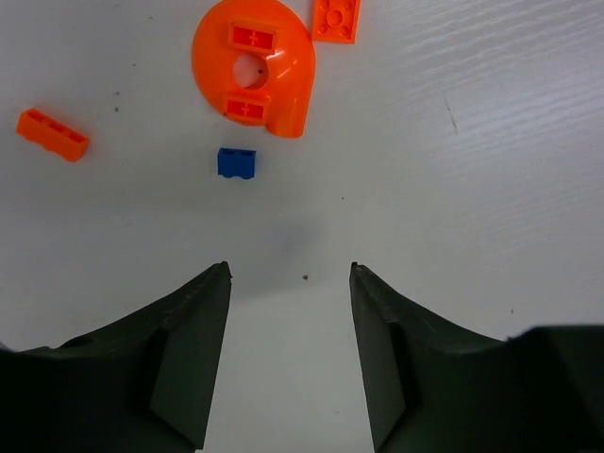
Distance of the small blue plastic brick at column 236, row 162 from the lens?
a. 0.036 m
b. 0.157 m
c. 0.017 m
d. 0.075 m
b
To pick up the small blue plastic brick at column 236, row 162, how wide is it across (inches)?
0.6 in
